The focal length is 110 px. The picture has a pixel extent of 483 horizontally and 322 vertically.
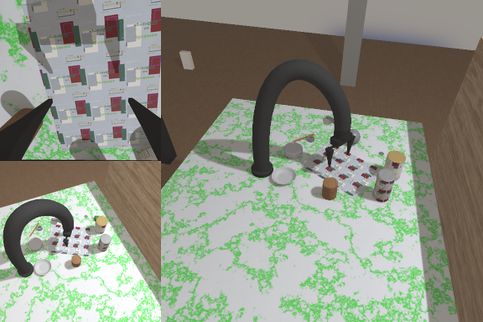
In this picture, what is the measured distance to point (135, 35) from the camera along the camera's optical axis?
16.7 centimetres

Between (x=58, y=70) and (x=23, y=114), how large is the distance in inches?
4.15

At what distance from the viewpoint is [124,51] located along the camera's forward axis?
0.18 m

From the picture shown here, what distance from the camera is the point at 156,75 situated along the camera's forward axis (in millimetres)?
184

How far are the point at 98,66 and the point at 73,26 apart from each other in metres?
0.08

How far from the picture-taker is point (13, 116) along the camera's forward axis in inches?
8.56

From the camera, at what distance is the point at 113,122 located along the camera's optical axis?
225 millimetres

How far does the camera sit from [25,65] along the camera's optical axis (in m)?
0.21

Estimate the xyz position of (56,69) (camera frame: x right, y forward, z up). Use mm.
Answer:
(-41, 201, 19)

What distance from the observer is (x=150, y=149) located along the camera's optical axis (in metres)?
0.23

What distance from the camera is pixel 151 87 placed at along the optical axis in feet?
0.63

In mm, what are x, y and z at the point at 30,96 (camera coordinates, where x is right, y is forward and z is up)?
(-97, 226, -30)

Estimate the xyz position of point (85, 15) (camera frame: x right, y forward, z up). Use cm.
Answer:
(0.8, 16.7, 9.9)

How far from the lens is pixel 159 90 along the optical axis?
192 mm

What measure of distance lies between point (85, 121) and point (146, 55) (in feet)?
0.56
